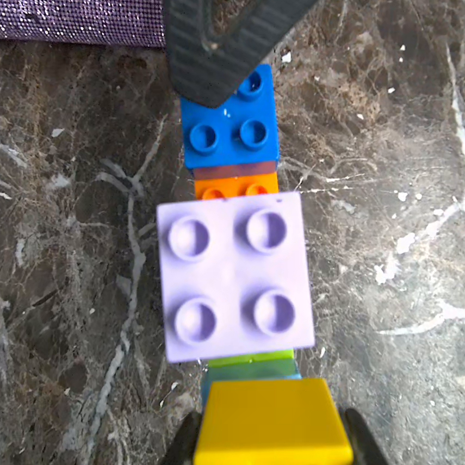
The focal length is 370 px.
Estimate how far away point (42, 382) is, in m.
0.223
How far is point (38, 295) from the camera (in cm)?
22.8
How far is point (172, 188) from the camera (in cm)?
23.6
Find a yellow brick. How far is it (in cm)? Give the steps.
Location: (272, 454)
Endpoints: (193, 461), (352, 456)
Apparent size = sqrt((352 - 193)^2 + (461 - 456)^2) = 159 px
Real size: about 3.1 cm
Distance from the camera = focal length * real size / apparent size = 370 * 3.1 / 159 = 7.2 cm
